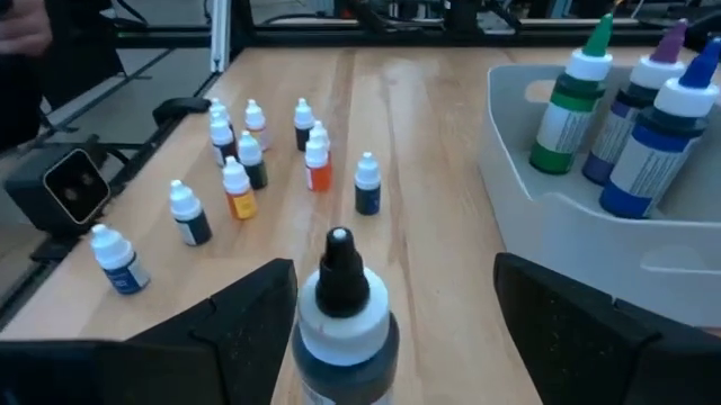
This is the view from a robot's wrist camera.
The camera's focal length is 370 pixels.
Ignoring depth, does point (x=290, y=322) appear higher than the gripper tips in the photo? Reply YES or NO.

NO

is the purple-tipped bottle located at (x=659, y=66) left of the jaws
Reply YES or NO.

NO

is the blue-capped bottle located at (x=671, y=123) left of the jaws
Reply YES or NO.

NO

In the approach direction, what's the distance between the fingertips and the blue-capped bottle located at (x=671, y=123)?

12.8 centimetres

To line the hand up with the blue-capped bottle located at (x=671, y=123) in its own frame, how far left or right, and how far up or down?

17.7 centimetres right, 2.5 centimetres up

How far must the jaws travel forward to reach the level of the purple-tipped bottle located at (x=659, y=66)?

16.0 centimetres

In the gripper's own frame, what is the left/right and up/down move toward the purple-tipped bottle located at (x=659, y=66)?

18.4 centimetres right, 5.7 centimetres up

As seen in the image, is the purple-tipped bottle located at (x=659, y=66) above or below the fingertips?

above

